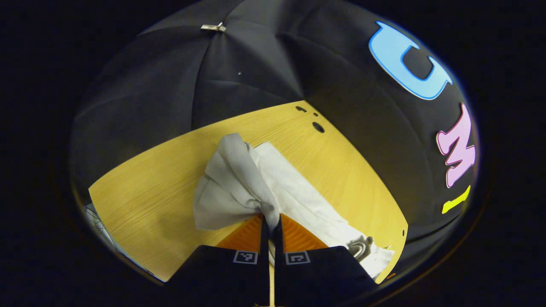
I need to know if point [381, 149] is closer than 22 centimetres to the camera. Answer in JSON.
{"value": false}
Point [225, 103] vs point [236, 59]: is the first one nearer the camera? Answer in JSON.
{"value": false}
What distance separates point [319, 202] from the camera? [centimeters] Answer in JSON.
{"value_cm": 22.0}
Which is the more faraway one, point [321, 143] or point [252, 112]? Answer in JSON.
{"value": "point [321, 143]"}
Tell me the distance from the viewpoint to point [198, 183]. [centimeters] Answer in JSON.
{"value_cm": 14.8}
How far do you reckon point [381, 149] is from point [252, 112]? [centimeters] Answer in JSON.
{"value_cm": 48.7}
Length of the straight line joining point [236, 59] and point [319, 202]? [centimeters] Answer in JSON.
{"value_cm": 58.1}
